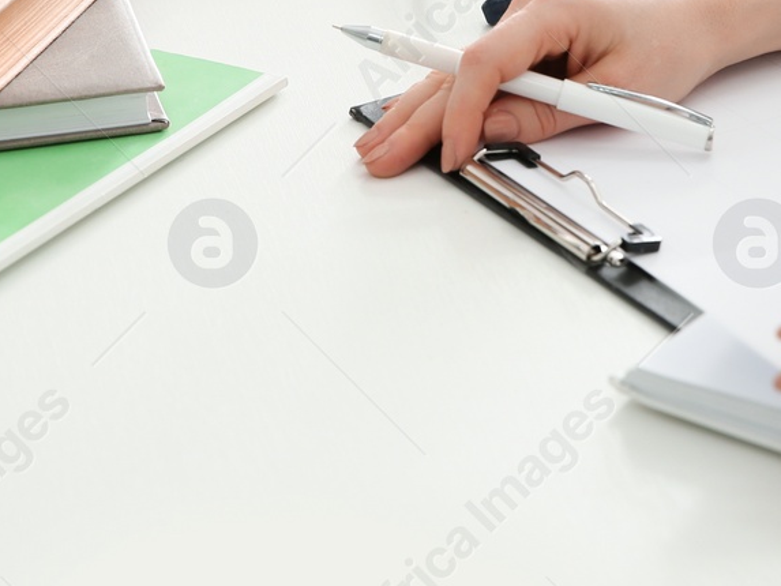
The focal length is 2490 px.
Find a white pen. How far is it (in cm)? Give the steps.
Position in the image: (559, 94)
Edges: (337, 29), (712, 138)
Span in pixels = √((712 - 337)² + (138 - 29)²) = 391 px
True span ≈ 11.2 cm
Depth = focal length × true span / span in pixels = 2490 × 11.2 / 391 = 71.3 cm
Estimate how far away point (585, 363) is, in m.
0.649
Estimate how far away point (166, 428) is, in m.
0.628
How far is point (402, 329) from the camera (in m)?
0.660
